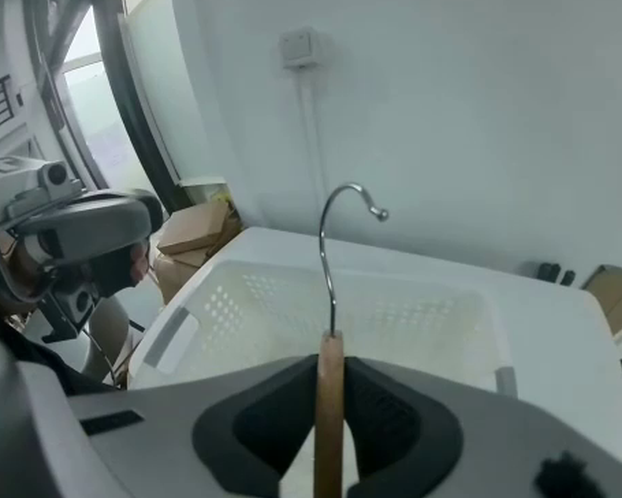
In this picture, how far from the camera is the point at (x=427, y=286)? Answer in a sentence.
Answer: Relative to the camera, the point at (x=427, y=286) sits at a depth of 20.8 centimetres.
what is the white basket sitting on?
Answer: the white basket is on the white table.
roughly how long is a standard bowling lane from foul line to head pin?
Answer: about 18 metres (60 feet)
Say the depth of the container at (x=237, y=304). Answer in a sentence.
Answer: From the lens, the container at (x=237, y=304) is about 31.7 centimetres away.
Could you work out the distance between the container at (x=237, y=304) and the point at (x=271, y=192)? Answer in a sentence.
Answer: The point at (x=271, y=192) lies at a distance from the container at (x=237, y=304) of about 50.4 centimetres.
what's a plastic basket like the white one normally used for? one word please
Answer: storage
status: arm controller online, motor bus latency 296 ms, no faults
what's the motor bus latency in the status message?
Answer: the motor bus latency is 296 ms.
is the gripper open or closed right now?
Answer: closed on a wooden piece
